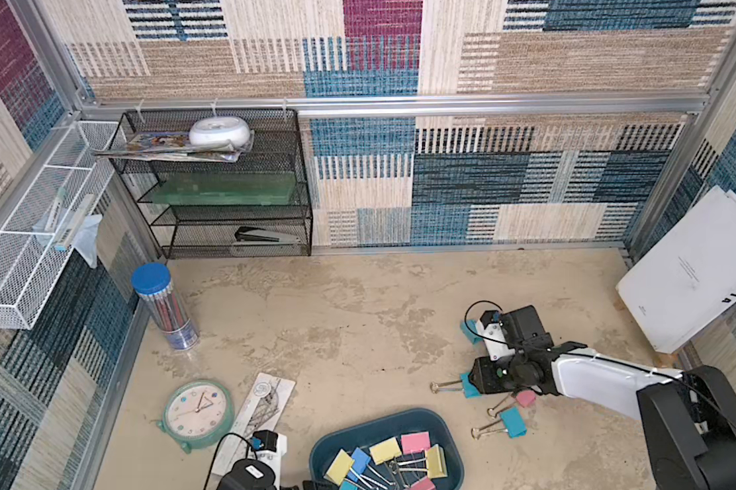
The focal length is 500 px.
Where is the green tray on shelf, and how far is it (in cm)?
(226, 190), 98.5 cm
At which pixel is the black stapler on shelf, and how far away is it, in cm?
(244, 233), 112.8 cm
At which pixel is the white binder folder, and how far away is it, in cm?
(698, 266), 91.2 cm
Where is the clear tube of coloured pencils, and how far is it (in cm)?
(151, 282), 92.9 cm
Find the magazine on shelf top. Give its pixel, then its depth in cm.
(226, 143), 80.8 cm
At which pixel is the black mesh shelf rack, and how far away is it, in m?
(231, 183), 1.086 m
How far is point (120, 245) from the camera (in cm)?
112.7
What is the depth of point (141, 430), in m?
0.948
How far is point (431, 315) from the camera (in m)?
1.106
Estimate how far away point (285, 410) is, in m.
0.963
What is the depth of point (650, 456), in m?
0.529
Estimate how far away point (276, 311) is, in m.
1.133
